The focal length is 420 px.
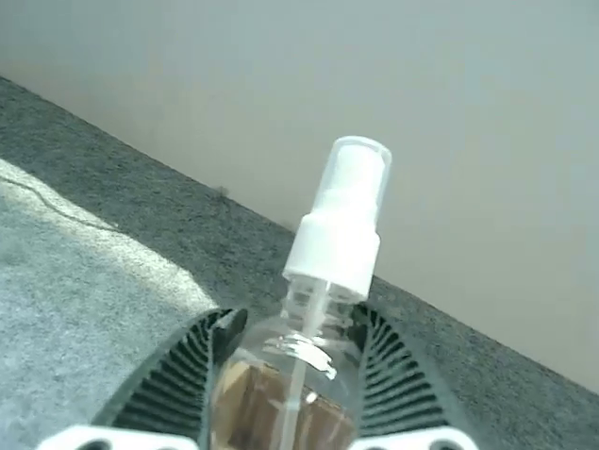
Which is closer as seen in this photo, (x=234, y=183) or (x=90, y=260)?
(x=90, y=260)

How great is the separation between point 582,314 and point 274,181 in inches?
8.68

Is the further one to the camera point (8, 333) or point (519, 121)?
point (519, 121)

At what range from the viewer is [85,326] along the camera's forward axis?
0.199 m

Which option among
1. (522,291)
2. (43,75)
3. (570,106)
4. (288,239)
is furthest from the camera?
(43,75)

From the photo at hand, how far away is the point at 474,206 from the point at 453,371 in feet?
0.331

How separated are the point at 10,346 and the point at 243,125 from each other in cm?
19.8

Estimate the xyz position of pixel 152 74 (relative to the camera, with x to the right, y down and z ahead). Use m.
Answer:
(-0.113, -0.116, 0.330)

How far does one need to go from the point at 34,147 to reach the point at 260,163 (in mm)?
163

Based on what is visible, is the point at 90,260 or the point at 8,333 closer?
the point at 8,333

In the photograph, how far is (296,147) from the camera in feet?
0.986

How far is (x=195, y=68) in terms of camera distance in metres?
0.313

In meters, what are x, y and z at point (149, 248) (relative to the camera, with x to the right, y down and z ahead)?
(-0.090, 0.014, 0.258)

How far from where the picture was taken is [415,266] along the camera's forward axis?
0.965ft

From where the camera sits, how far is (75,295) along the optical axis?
8.36 inches

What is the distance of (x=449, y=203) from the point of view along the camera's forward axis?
0.270 metres

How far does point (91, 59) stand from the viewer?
1.151 ft

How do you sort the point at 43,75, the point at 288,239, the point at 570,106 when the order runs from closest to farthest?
the point at 570,106 < the point at 288,239 < the point at 43,75

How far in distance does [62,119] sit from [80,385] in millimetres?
266

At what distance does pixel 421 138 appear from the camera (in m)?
0.263

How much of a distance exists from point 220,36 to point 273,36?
41 millimetres

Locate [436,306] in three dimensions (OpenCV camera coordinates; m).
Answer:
(0.096, 0.057, 0.298)

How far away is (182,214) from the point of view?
29.8 cm
